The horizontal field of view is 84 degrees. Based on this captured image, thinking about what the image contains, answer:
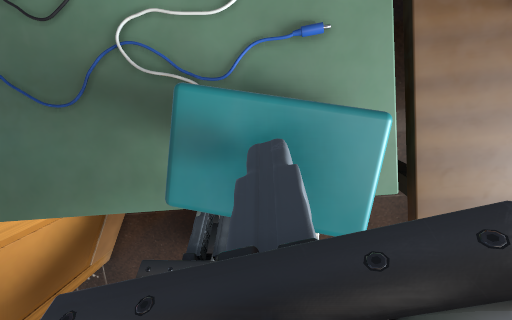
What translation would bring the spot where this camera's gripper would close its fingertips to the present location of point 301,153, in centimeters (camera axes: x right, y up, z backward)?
(1.9, 0.2, -1.5)

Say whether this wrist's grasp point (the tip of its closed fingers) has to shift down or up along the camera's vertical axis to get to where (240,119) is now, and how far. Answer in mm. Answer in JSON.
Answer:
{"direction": "up", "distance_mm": 22}

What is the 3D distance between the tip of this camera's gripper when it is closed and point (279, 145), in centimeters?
1.6

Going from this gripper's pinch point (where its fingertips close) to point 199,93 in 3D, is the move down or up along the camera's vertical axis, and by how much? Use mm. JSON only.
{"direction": "up", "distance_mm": 38}

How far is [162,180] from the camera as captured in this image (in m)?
0.409

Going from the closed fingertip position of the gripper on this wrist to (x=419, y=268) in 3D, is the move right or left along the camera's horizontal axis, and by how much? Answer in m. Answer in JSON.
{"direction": "right", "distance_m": 0.022}

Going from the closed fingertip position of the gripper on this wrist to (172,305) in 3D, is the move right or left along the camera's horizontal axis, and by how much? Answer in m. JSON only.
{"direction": "left", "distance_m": 0.026}

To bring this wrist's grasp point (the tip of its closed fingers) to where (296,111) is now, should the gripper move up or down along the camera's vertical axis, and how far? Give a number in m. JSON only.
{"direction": "up", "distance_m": 0.026}

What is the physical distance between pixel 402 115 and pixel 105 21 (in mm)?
1057

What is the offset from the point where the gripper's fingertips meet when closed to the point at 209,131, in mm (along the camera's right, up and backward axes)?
(-36, 16, -19)

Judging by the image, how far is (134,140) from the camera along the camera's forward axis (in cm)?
40.3

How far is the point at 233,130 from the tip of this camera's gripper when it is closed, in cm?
3.2

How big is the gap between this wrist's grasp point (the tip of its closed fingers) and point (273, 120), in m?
0.026

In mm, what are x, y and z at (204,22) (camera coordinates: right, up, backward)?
(-65, 174, -362)

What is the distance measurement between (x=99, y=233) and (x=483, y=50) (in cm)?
129.9

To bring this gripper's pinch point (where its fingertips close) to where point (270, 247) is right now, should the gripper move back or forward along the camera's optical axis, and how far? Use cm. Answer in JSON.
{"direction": "back", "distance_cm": 6.8}

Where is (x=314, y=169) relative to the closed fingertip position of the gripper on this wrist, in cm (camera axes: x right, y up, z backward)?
(2.7, -0.7, -1.6)

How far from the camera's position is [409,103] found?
14.31 inches

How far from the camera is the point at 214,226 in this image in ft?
2.481

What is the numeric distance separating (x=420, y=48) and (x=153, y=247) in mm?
1331
